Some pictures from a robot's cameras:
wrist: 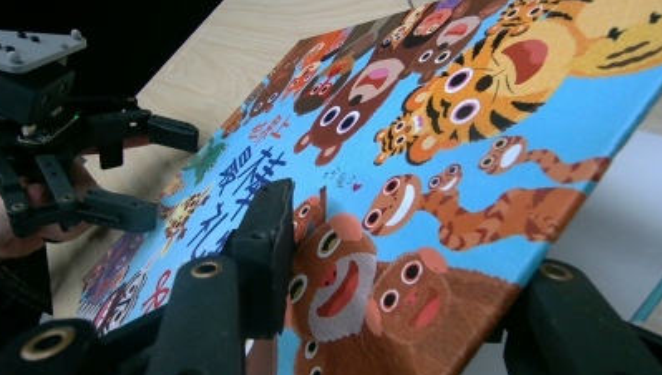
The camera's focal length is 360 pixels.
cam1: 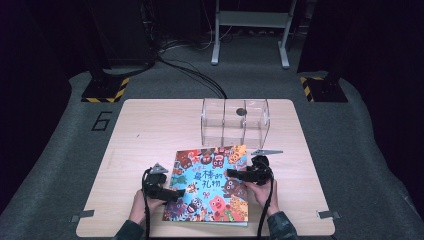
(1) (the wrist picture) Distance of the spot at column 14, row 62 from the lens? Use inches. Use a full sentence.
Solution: Along the camera's viewing axis, the spot at column 14, row 62 is 7.7 inches out.
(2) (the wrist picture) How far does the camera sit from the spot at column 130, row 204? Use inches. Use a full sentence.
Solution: The distance from the camera to the spot at column 130, row 204 is 8.4 inches.
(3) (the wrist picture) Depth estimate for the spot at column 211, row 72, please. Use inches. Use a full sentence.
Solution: The camera is separated from the spot at column 211, row 72 by 14.6 inches.
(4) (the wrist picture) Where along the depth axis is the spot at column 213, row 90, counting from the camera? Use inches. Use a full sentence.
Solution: Seen from the camera, the spot at column 213, row 90 lies at a depth of 13.6 inches.
